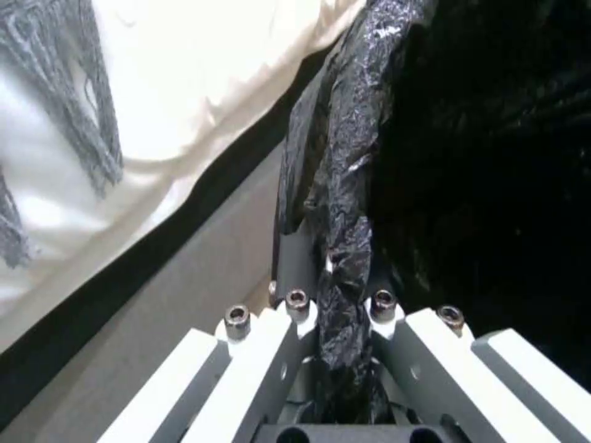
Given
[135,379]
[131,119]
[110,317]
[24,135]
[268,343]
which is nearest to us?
[268,343]

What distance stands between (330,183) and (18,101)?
220 mm

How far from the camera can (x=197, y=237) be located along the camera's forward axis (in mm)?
436

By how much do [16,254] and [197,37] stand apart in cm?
20.7

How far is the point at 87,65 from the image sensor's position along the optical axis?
0.219 metres

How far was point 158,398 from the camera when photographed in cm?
6.9

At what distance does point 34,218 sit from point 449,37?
27.0 cm

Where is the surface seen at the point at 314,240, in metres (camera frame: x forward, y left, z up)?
(0.113, -0.006, -0.005)

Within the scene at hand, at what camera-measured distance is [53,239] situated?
0.743 feet

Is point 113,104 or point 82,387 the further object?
point 82,387

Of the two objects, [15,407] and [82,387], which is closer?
[15,407]

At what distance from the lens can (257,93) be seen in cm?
40.8

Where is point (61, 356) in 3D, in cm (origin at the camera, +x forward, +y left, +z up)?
(31.6, 24.9, -10.4)

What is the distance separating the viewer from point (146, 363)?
43.1 centimetres

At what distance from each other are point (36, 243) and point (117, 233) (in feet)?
0.242

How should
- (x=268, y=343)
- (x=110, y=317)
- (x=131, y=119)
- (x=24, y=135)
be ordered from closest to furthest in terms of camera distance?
(x=268, y=343)
(x=24, y=135)
(x=131, y=119)
(x=110, y=317)

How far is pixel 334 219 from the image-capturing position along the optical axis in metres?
0.094

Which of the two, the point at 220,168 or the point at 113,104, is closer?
the point at 113,104

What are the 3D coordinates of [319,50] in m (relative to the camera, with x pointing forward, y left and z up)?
(0.574, -0.041, 0.248)

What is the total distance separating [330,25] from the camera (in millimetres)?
553

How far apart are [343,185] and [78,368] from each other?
39.3cm

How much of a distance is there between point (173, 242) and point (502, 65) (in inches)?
14.72

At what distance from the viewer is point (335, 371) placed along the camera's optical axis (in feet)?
0.296
